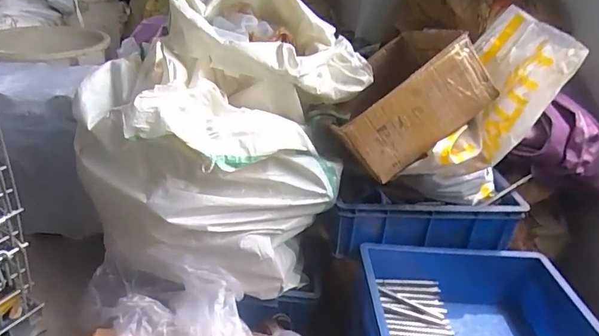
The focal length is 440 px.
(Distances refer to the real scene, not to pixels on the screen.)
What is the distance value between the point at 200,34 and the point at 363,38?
953 millimetres

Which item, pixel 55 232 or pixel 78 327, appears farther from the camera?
pixel 55 232

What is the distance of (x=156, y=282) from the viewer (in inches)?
39.65

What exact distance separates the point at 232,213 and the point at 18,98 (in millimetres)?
669

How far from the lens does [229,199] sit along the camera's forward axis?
2.798 ft

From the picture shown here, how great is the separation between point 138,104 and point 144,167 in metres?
0.224

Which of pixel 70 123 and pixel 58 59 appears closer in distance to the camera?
pixel 70 123

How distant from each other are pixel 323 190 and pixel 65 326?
660mm

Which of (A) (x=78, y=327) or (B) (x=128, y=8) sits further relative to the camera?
(B) (x=128, y=8)

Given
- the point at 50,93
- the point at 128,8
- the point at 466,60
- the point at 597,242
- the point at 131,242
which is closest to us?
the point at 466,60

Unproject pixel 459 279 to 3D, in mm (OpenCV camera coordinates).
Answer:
(348, 244, 1018)

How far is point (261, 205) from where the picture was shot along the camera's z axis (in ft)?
2.836

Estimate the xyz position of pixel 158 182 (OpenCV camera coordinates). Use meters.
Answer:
(-0.275, 0.027, 0.846)

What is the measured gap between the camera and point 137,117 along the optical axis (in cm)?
73.7

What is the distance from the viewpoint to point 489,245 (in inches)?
39.58

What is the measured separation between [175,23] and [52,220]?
69.4 cm

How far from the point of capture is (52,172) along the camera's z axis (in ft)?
3.711

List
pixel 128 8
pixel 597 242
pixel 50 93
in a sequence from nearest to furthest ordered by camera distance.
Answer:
1. pixel 50 93
2. pixel 597 242
3. pixel 128 8

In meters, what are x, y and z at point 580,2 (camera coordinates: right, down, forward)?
(0.835, -0.496, 1.381)

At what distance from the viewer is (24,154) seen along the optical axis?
1105 mm

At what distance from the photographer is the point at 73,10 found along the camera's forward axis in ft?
6.317

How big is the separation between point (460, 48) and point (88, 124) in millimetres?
713

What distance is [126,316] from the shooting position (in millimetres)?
862
